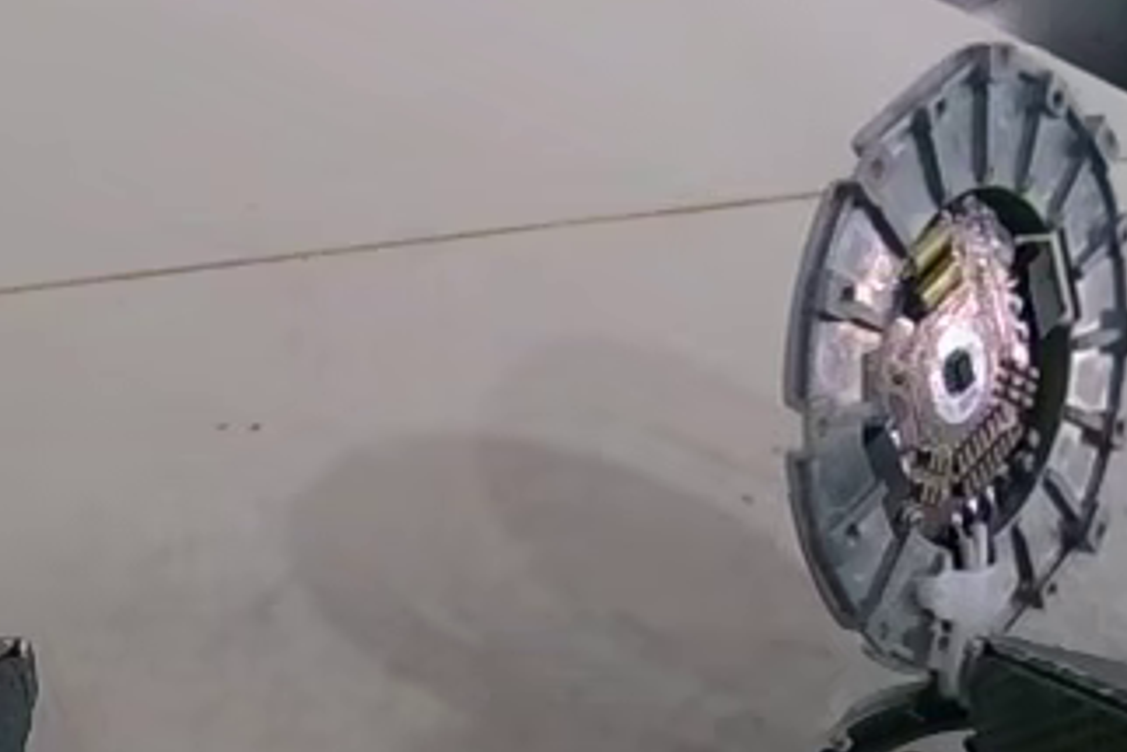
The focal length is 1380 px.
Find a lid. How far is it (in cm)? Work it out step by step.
Pixel: (964, 330)
Endpoints: (894, 662), (1024, 53)
Span in the image = sqrt((1024 - 894)**2 + (662 - 53)**2) = 623 px
Physical span ~ 9.0 cm
Distance from the camera = focal length * physical span / span in the image = 1380 * 9.0 / 623 = 19.9 cm
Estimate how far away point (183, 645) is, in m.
0.22
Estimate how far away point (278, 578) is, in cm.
23.9
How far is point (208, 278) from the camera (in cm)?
30.9
